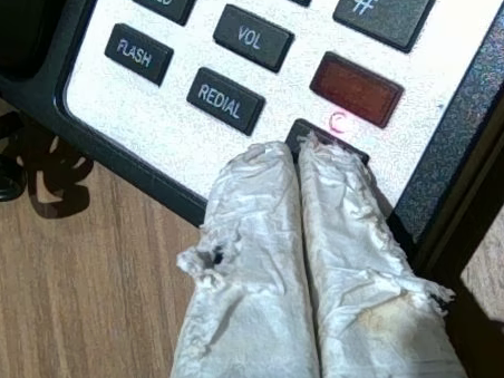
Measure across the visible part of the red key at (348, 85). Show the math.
Actual size ≈ 1.5 cm
Edge pixels: (317, 70), (394, 109)
Size in pixels = √((394 - 317)² + (109 - 70)²) = 86 px
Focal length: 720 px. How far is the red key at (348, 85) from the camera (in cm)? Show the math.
Depth = focal length · actual size / size in pixels = 720 · 1.5 / 86 = 12.6 cm
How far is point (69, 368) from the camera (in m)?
0.18
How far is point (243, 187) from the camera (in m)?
0.11
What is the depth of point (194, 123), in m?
0.13
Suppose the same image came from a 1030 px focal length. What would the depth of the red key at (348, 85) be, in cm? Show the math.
Depth = focal length · actual size / size in pixels = 1030 · 1.5 / 86 = 18.0 cm
